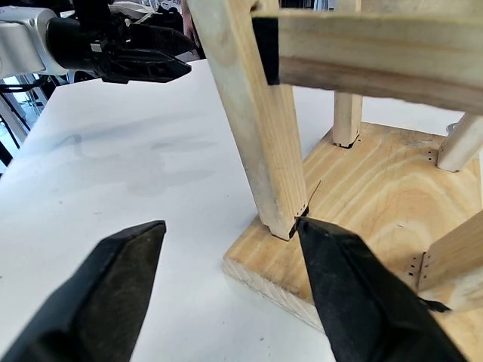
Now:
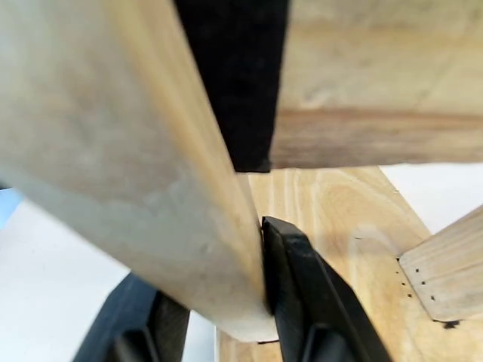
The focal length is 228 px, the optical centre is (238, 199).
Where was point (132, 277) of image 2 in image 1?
on the gripper
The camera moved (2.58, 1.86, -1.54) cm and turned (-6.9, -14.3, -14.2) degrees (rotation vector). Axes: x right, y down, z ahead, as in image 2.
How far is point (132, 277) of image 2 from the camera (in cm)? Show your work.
In image 1: it moves with the camera, so can't triangulate
Depth by eye ≈ 6.4 cm
